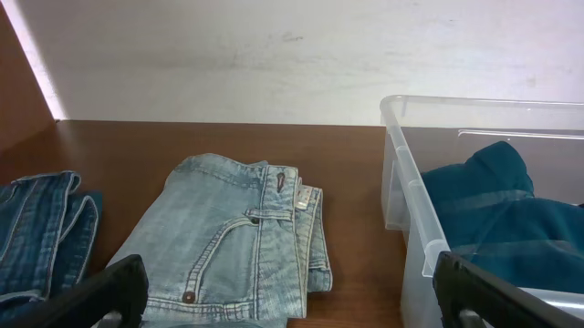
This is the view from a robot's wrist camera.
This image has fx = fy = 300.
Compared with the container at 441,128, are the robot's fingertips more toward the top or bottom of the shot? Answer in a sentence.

The robot's fingertips are nearer the bottom of the shot than the container at 441,128.

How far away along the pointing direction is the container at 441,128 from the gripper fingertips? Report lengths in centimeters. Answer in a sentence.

The axial distance from the jaws to the container at 441,128 is 27 centimeters.

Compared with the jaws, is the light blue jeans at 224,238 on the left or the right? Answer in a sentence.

With the gripper as reference, the light blue jeans at 224,238 sits to the left.

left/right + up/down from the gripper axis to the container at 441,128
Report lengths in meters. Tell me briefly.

Shift 0.18 meters right and 0.05 meters down.

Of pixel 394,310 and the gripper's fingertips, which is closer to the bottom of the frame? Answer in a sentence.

Pixel 394,310 is closer to the bottom edge than the gripper's fingertips.

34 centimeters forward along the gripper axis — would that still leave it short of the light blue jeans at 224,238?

No.

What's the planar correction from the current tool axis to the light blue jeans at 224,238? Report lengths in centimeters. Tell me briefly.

Go 7 centimeters left and 12 centimeters down.

